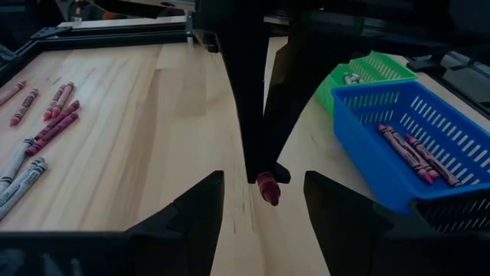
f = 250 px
> Suppose the maroon crayon near <40, 144> slid a tiny bit right within the picture. Would its on-screen distance from the magenta crayon near <412, 161> grow?
A: yes B: no
B
> If a sheet slid horizontally across the camera's lens and covered the maroon crayon near <40, 144> before the magenta crayon near <412, 161>, which side did it come in from, right or left?
A: right B: left
B
> In photo terms, if a rope tied to the grey crayon near <19, 156> is pulled leftwards, does the grey crayon near <19, 156> move toward the centre or away from the centre?
A: toward the centre B: away from the centre
B
